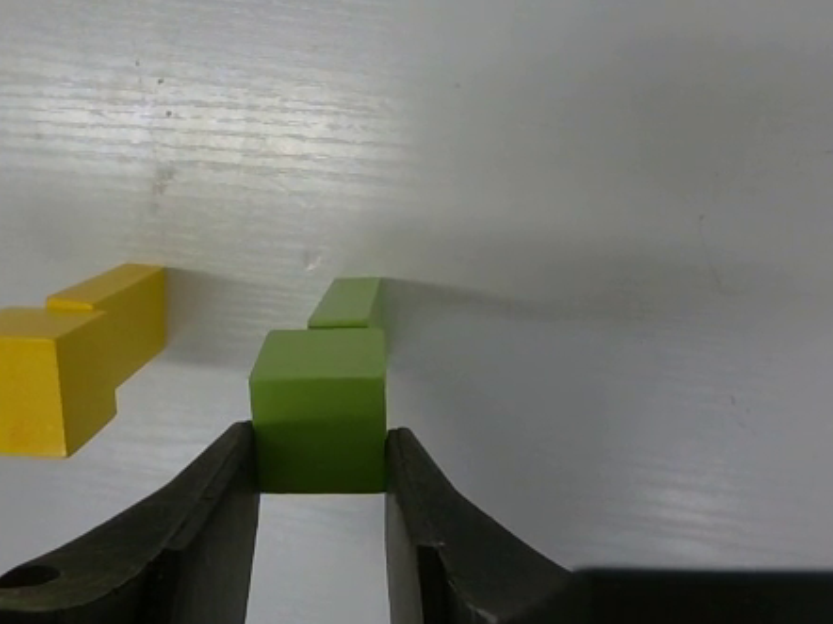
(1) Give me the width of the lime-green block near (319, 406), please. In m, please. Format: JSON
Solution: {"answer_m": 0.024}
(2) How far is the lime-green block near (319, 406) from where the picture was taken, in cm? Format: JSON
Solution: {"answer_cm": 13.7}
